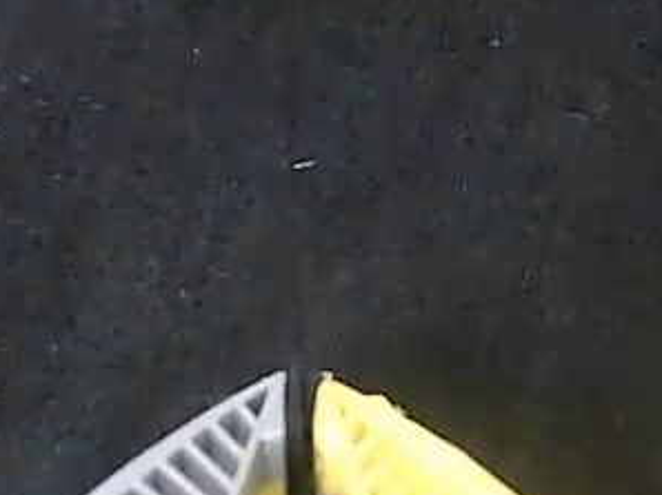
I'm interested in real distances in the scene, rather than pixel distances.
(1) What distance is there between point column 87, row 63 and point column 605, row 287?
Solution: 9.8 cm
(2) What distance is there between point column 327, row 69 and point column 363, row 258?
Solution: 3.5 cm
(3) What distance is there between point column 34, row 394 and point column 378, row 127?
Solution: 7.3 cm
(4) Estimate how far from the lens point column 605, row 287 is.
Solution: 17.3 cm
